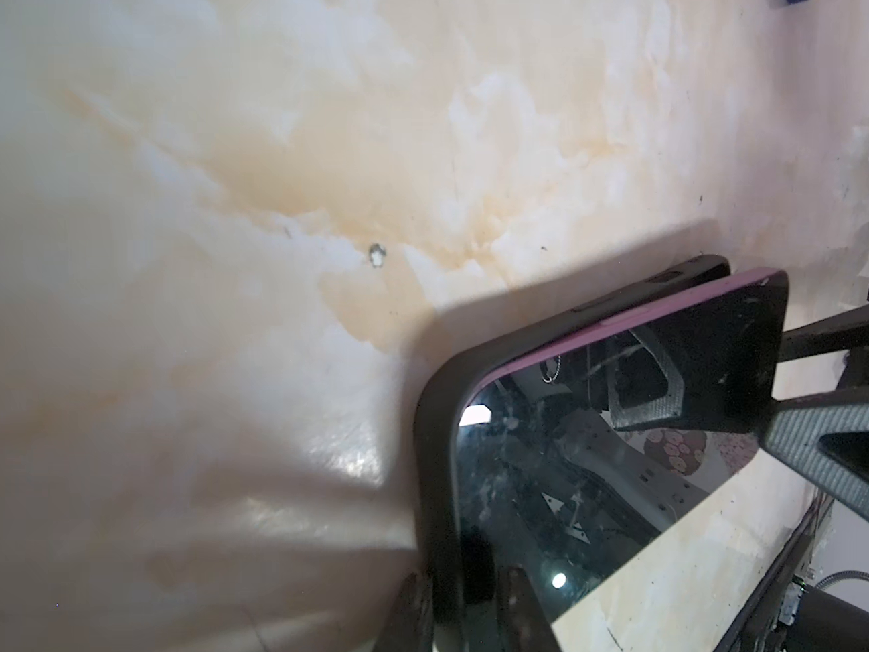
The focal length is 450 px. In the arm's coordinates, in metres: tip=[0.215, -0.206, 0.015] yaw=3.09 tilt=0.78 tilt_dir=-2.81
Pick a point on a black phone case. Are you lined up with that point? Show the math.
Black phone case: at (435, 449)
Where the gripper would land, going straight down: (458, 604)
Gap right in the picture ≈ -0.006 m
Gap up in the picture ≈ 0.034 m
Picture right, in the arm's axes = (cos(yaw), sin(yaw)) = (cos(3.09), sin(3.09)) = (-0.999, 0.052)
Picture up, in the arm's axes = (-sin(yaw), cos(yaw)) = (-0.052, -0.999)
Move = gap right × picture right + gap up × picture up = -0.006 × (-0.999, 0.052) + 0.034 × (-0.052, -0.999) = (0.004, -0.034) m
Target = tip + move = (0.215, -0.206) + (0.004, -0.034) = (0.219, -0.240) m
Distance to move = √(0.004² + (-0.034)²) = 0.034 m
Lined up (within 0.02 m)? 0.034 ≥ 0.02, so no
